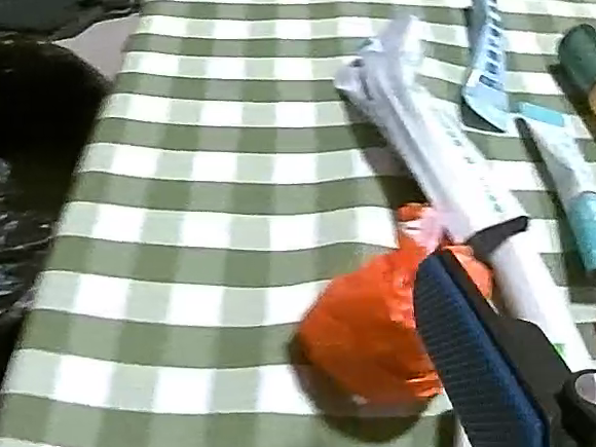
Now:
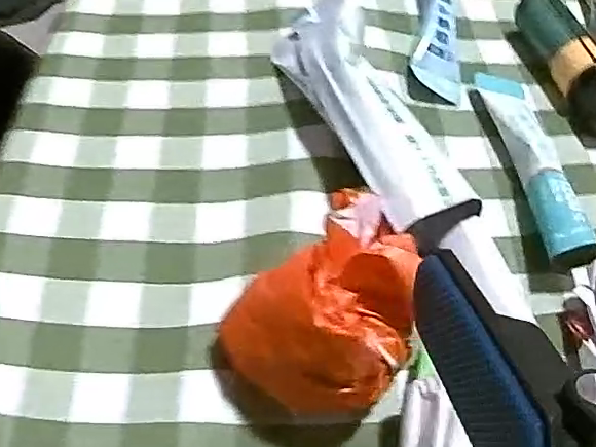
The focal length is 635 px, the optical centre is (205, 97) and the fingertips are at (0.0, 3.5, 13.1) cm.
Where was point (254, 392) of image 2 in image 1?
[332, 384]
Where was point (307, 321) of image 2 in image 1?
[386, 318]
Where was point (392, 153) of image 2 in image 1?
[452, 173]
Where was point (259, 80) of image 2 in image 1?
[325, 103]
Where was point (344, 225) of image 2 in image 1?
[413, 236]
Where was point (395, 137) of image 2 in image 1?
[454, 158]
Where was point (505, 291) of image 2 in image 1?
[546, 301]
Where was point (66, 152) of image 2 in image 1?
[146, 164]
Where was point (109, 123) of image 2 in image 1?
[186, 139]
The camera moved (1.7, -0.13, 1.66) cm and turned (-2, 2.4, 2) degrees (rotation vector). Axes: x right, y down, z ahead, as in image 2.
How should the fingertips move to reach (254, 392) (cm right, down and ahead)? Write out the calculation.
Match in image 1: (332, 384)
Lens distortion: too large to triangulate
Estimated depth ≈ 14.7 cm
Right of the camera ≈ 1.2 cm
Down from the camera ≈ 7.4 cm
Offset = (right, down, depth) - fingertips = (1.2, 7.4, 14.7) - (0.0, 3.5, 13.1) = (1.2, 3.9, 1.6) cm
Is that point where the fingertips would close? no
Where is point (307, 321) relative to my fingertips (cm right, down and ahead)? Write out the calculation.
Match in image 1: (386, 318)
Lens distortion: too large to triangulate
Estimated depth ≈ 12.4 cm
Right of the camera ≈ 2.1 cm
Down from the camera ≈ 4.6 cm
Offset = (right, down, depth) - fingertips = (2.1, 4.6, 12.4) - (0.0, 3.5, 13.1) = (2.1, 1.1, -0.7) cm
Is that point where the fingertips would close? maybe
